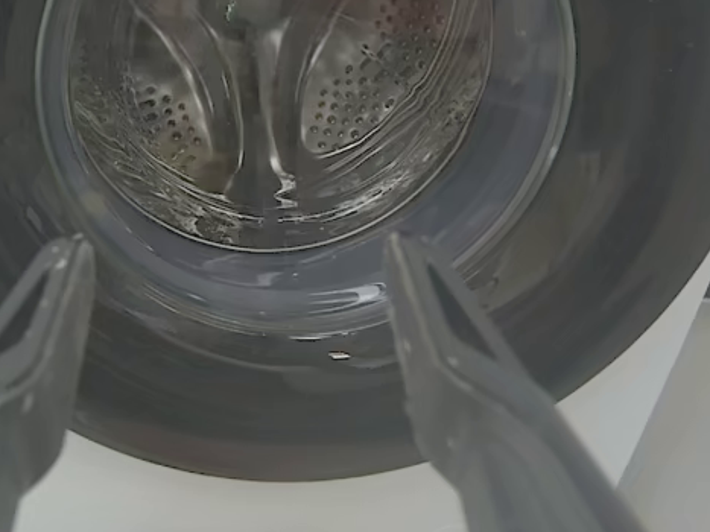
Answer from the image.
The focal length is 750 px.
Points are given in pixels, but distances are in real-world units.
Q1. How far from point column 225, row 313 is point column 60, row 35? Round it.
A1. About 21 cm.

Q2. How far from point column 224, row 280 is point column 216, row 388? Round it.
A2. About 8 cm.

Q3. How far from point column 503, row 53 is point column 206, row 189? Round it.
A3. About 21 cm.

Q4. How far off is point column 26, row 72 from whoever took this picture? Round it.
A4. About 39 cm.

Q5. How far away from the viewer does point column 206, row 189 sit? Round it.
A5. About 50 cm.

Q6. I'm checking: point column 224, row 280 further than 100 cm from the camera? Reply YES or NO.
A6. NO.

